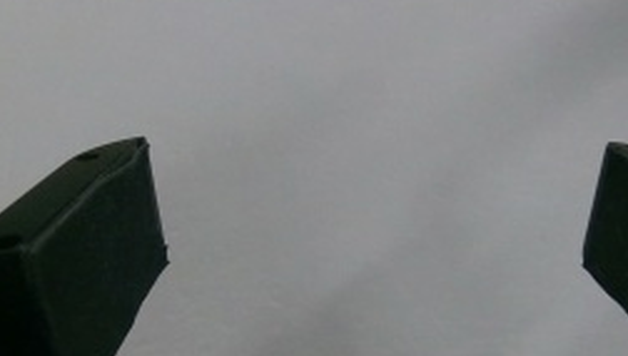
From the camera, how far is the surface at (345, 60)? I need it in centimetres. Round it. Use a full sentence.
The surface at (345, 60) sits 20 cm from the camera.

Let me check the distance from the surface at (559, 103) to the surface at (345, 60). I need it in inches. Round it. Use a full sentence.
In the real scene, the surface at (559, 103) and the surface at (345, 60) are separated by 3 in, point to point.

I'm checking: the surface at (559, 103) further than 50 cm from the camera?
no

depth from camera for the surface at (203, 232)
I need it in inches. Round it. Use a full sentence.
From the viewpoint of this photo, the surface at (203, 232) is 7 in away.

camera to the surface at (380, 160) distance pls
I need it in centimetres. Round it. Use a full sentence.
The z-distance from the camera to the surface at (380, 160) is 18 cm.

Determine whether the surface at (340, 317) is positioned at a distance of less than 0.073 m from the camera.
no

